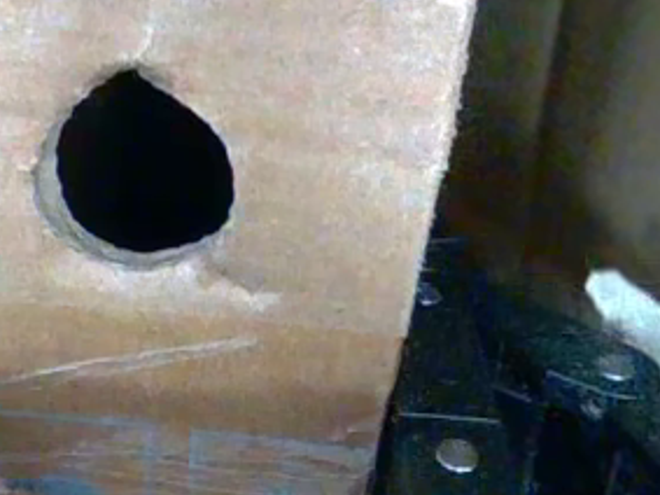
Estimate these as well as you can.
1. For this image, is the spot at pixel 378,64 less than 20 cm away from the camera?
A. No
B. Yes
B.
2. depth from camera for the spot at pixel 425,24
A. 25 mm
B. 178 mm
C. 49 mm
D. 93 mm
D.
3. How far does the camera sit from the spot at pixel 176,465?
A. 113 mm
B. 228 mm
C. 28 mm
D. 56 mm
A.
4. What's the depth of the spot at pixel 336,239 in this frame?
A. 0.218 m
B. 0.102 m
B.
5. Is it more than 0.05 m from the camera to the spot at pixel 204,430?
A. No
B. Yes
B.
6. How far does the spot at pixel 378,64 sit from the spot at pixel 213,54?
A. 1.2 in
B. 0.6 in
B.
